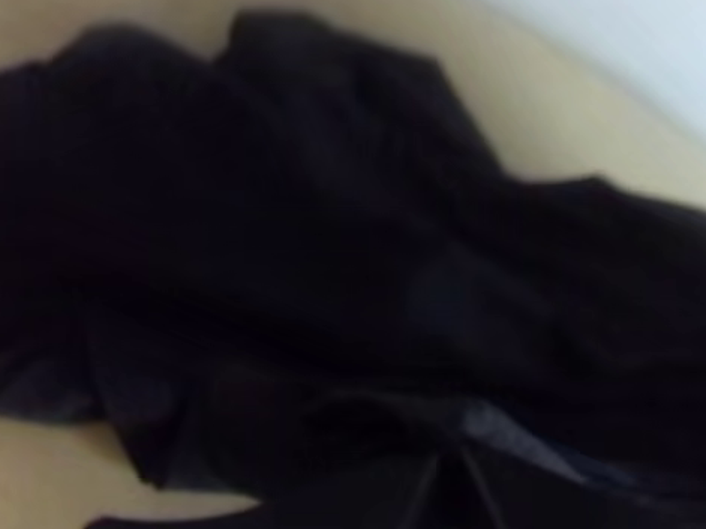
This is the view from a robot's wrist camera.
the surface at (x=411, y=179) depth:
10.9 in
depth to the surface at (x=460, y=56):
14.4 in
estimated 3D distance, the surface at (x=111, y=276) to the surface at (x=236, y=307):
2.2 in
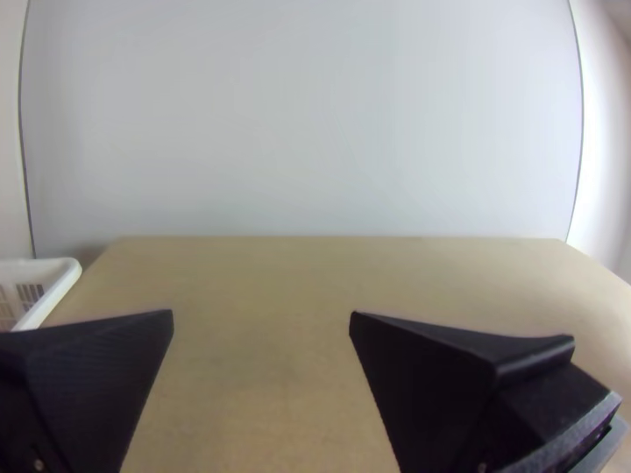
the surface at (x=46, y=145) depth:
19.3 in
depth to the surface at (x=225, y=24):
19.6 in
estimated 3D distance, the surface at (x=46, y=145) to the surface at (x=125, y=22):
14.0 in
